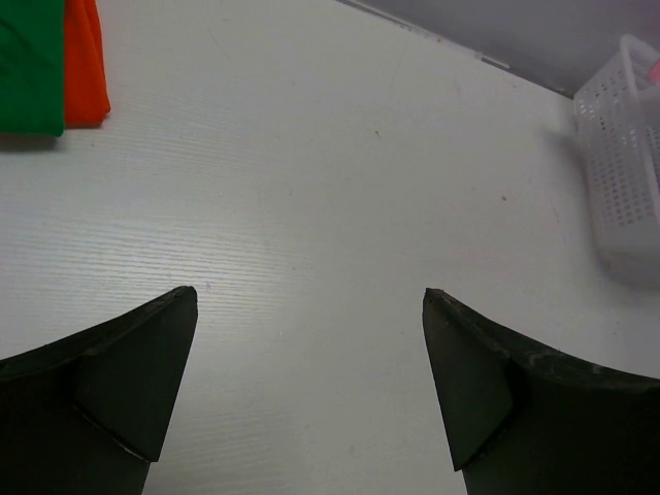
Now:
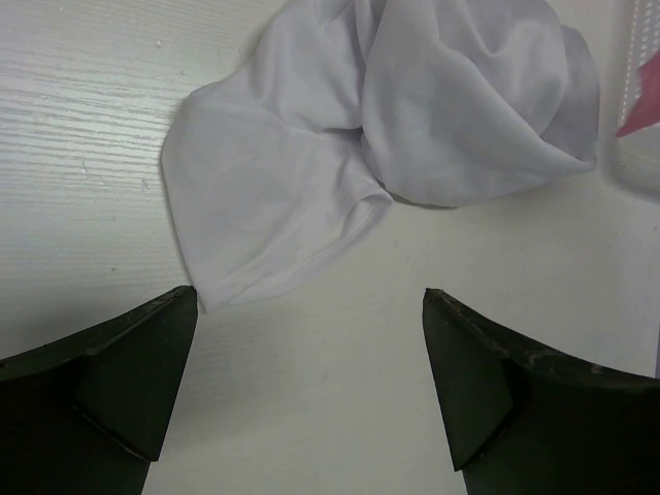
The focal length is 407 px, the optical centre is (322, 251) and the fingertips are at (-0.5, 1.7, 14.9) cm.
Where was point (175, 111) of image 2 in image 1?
[231, 236]
